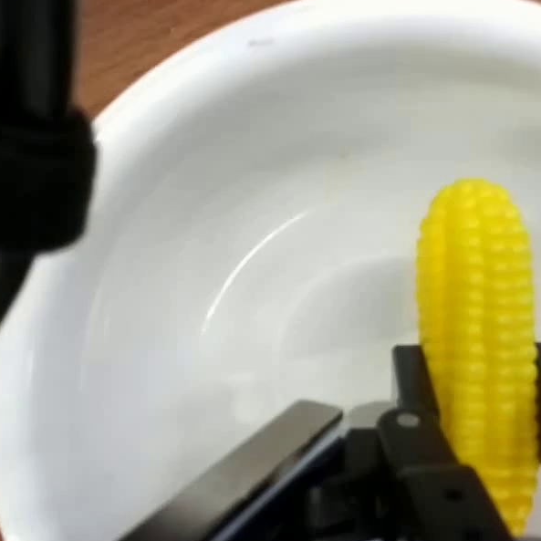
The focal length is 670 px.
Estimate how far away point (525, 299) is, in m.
0.155
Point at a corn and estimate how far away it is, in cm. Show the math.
Position in the image: (476, 286)
Endpoints: (425, 359), (536, 356)
Apparent size = sqrt((536 - 425)^2 + (359 - 356)^2) = 111 px
Physical size ≈ 2.5 cm
Depth = focal length * physical size / apparent size = 670 * 2.5 / 111 = 15.1 cm
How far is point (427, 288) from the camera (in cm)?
16.1
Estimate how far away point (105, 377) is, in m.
0.194
